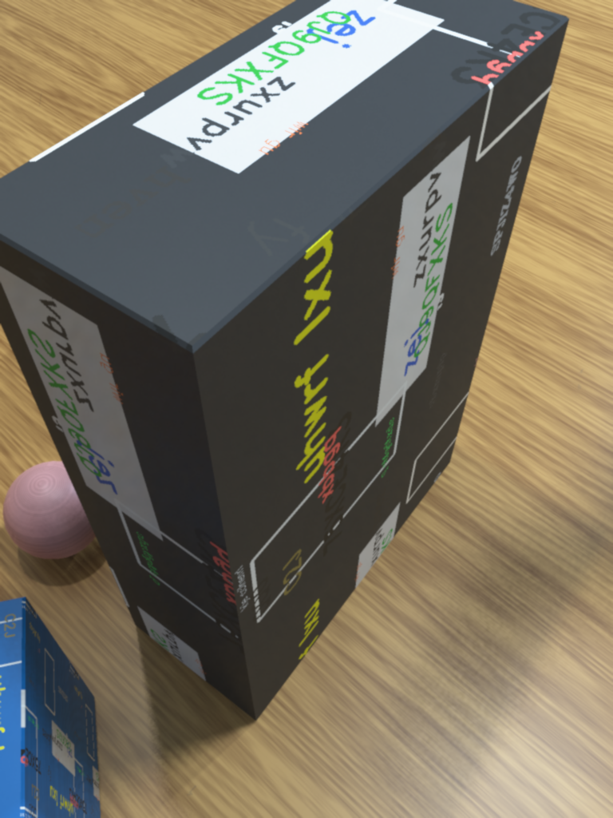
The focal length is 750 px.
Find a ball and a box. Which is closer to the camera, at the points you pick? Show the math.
Ball: pixel (46, 513), depth ≈ 31.2 cm
Box: pixel (274, 307), depth ≈ 14.5 cm
Depths: 14.5 < 31.2
Closer to the camera: box
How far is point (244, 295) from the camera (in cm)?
13.7
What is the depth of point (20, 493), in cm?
31.6
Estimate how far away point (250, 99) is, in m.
0.18
